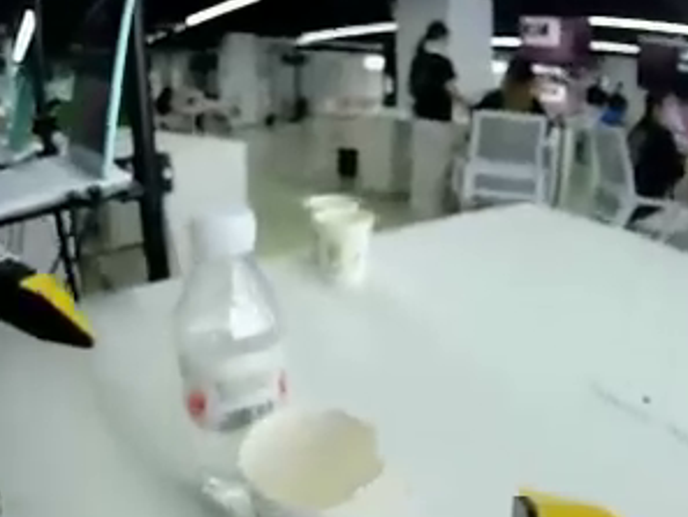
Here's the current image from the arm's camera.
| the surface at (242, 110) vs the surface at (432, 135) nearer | the surface at (432, 135) |
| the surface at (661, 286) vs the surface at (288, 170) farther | the surface at (288, 170) |
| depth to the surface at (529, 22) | 3.01 m |
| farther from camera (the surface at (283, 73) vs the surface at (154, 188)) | the surface at (283, 73) |
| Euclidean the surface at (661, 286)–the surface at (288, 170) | 4.44 m |
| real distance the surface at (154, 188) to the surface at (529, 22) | 3.25 m |
